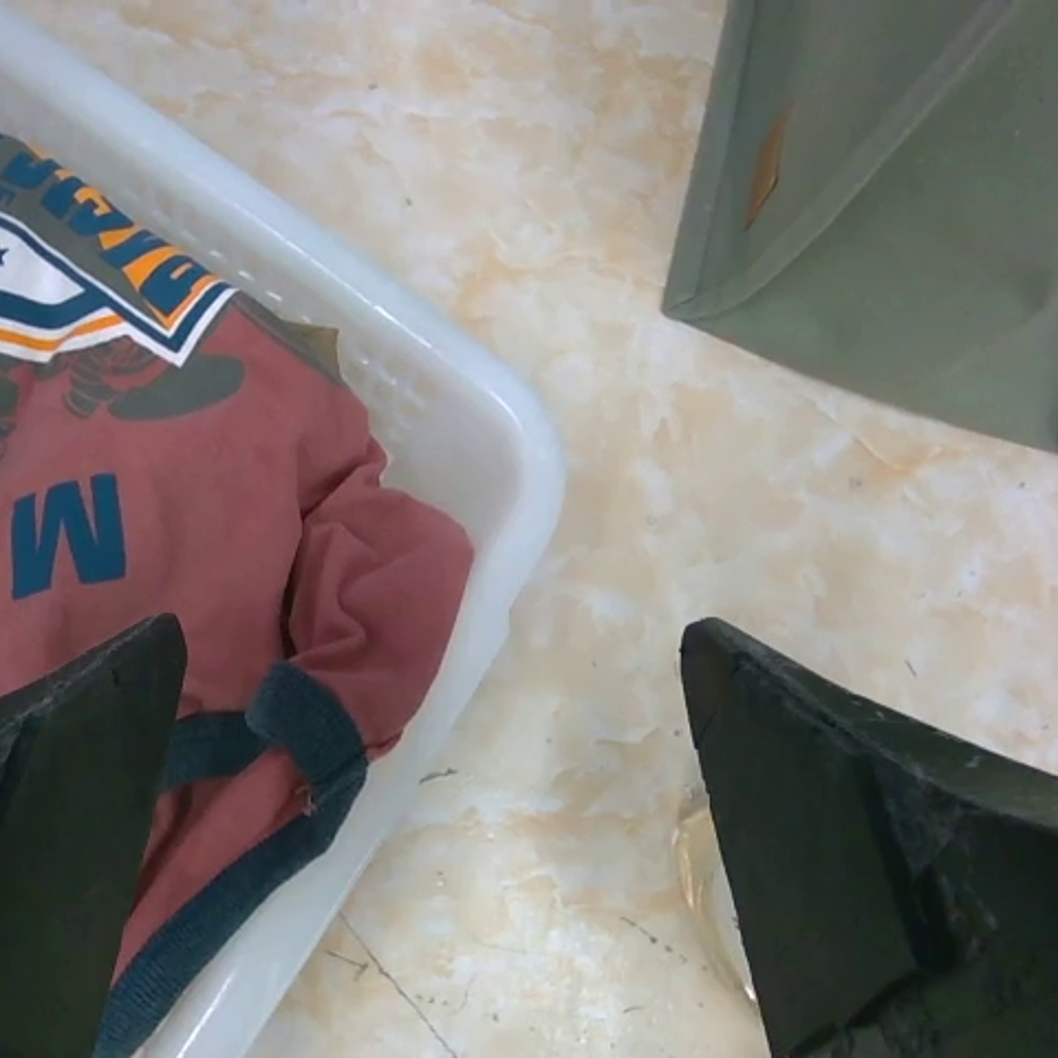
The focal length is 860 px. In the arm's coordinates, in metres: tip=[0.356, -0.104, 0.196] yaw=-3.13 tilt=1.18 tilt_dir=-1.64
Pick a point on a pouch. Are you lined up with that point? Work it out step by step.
Pouch: pixel (913, 199)
Spot straight below the gripper: (390, 682)
Offset right in the image ≈ 0.176 m
Offset up in the image ≈ 0.166 m
Image right, in the arm's axes = (cos(yaw), sin(yaw)) = (cos(-3.13), sin(-3.13)) = (-1.000, -0.012)
Image up, in the arm's axes = (-sin(yaw), cos(yaw)) = (0.012, -1.000)
Move = offset right × image right + offset up × image up = 0.176 × (-1.000, -0.012) + 0.166 × (0.012, -1.000) = (-0.174, -0.168) m
Target = tip + move = (0.356, -0.104) + (-0.174, -0.168) = (0.182, -0.272) m
Length of the move = √((-0.174)² + (-0.168)²) = 0.242 m
Lined up (within 0.02 m)? 0.242 ≥ 0.02, so no
